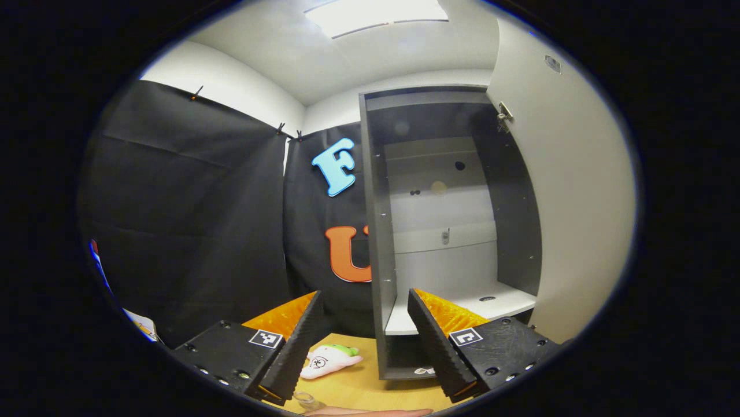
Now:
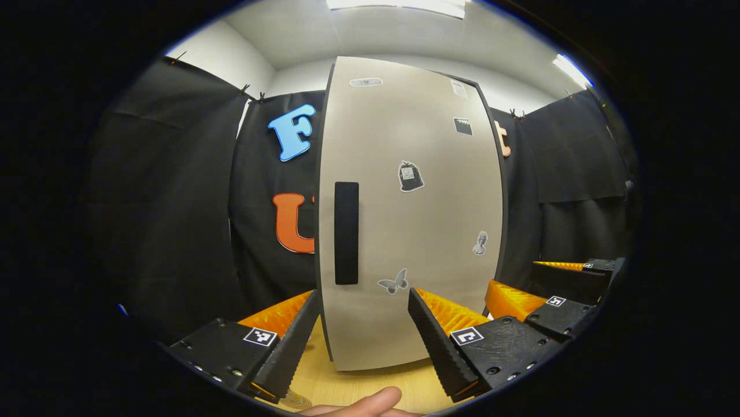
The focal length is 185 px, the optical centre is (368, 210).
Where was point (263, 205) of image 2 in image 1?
[317, 239]
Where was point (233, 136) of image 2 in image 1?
[280, 175]
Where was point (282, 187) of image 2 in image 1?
[333, 221]
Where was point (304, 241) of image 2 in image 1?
[359, 270]
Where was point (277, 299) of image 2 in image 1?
[332, 328]
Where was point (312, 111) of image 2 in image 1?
[351, 144]
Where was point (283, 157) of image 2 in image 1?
[331, 192]
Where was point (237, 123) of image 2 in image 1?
[281, 161]
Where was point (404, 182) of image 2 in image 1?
moved
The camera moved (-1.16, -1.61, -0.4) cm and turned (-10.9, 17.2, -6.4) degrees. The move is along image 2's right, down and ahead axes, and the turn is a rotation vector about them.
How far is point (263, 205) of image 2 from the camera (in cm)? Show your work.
Match in image 1: (317, 239)
Lens distortion: too large to triangulate
Depth by eye ≈ 75.1 cm
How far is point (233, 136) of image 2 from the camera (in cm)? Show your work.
Match in image 1: (280, 175)
Lens distortion: too large to triangulate
Depth by eye ≈ 68.1 cm
